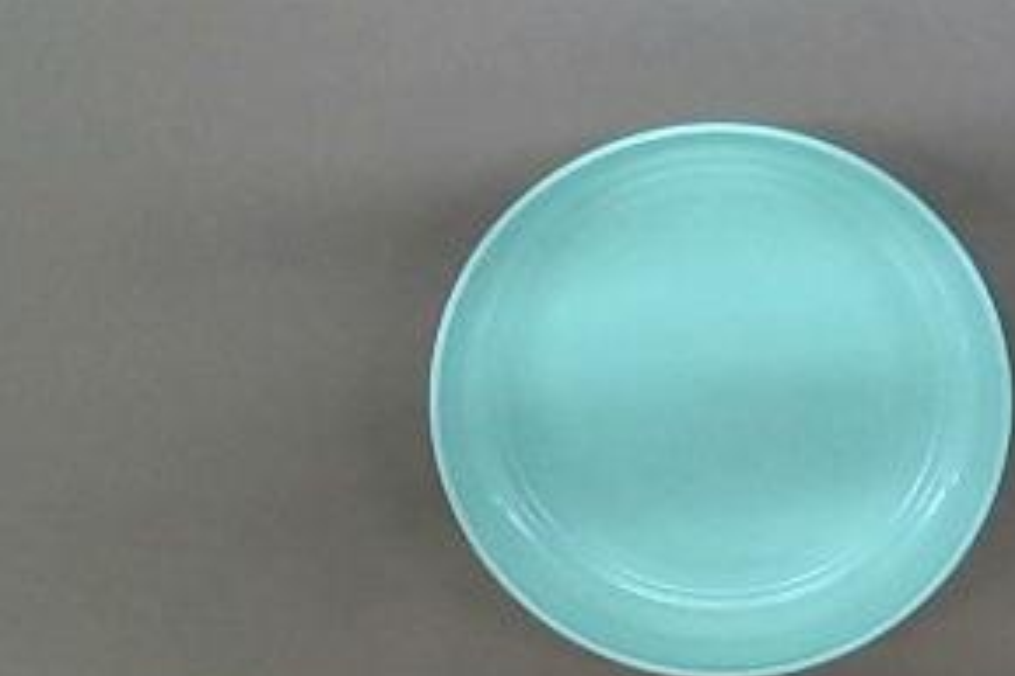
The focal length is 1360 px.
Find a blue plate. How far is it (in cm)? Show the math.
Pixel: (719, 376)
Edge pixels: (432, 401), (1009, 401)
Apparent size = 1009 - 432 = 577 px
True size ≈ 19.6 cm
Depth = focal length * true size / apparent size = 1360 * 19.6 / 577 = 46.2 cm
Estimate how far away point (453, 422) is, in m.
0.47
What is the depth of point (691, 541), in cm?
48.9
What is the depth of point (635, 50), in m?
0.47
